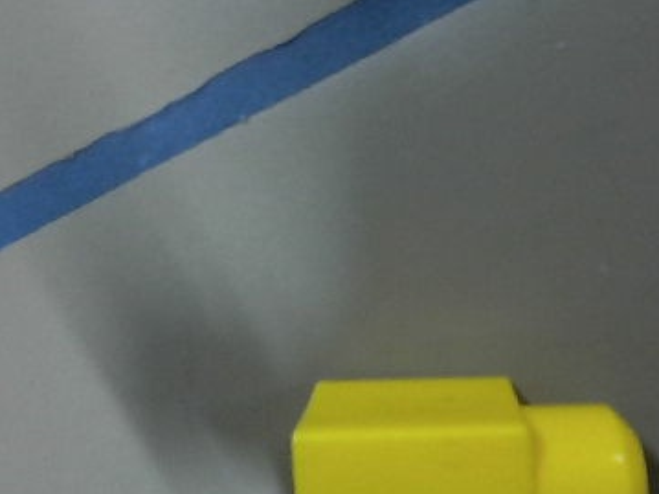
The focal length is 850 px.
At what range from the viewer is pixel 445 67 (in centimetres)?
15.9

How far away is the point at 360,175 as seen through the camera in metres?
0.164

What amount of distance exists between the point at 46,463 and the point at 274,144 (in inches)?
3.19

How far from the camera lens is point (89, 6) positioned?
0.553 feet

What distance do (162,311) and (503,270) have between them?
0.223ft

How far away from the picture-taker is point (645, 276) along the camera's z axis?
6.17 inches

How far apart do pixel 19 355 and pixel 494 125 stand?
106 mm

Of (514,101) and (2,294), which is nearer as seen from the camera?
(514,101)

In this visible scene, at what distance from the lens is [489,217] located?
0.160 m

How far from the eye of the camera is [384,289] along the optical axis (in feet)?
0.542

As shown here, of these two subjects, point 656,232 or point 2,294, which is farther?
point 2,294

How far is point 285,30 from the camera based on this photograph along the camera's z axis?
0.163 m

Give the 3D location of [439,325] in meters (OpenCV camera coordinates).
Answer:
(0.021, 0.015, 0.164)

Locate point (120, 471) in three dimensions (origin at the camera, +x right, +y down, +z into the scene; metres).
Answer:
(-0.042, 0.046, 0.179)

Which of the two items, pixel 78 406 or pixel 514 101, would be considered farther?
pixel 78 406

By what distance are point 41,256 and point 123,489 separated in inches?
1.98

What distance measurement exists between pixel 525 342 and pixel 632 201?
0.111 ft

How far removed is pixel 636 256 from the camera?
6.17 inches

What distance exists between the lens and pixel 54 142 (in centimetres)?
17.3

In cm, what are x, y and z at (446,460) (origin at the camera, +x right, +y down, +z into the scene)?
(1.9, 3.4, 13.5)

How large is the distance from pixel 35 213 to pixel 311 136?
0.057 meters
